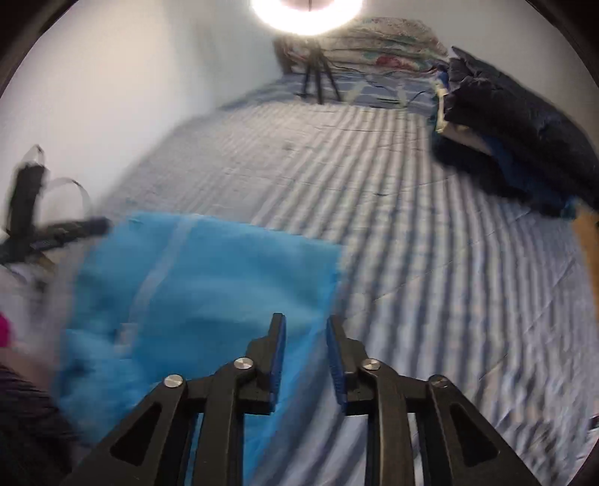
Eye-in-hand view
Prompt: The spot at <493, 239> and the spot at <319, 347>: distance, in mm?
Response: Close to 228 millimeters.

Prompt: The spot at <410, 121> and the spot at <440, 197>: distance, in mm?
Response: Close to 270 millimeters.

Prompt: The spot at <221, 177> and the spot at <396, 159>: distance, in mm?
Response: Close to 278 millimeters.

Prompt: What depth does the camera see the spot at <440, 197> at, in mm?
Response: Roughly 247 millimeters from the viewpoint.

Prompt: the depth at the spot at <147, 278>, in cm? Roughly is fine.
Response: Close to 20 centimeters.

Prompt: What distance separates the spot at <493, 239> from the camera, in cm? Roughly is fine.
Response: Looks like 20 centimeters.

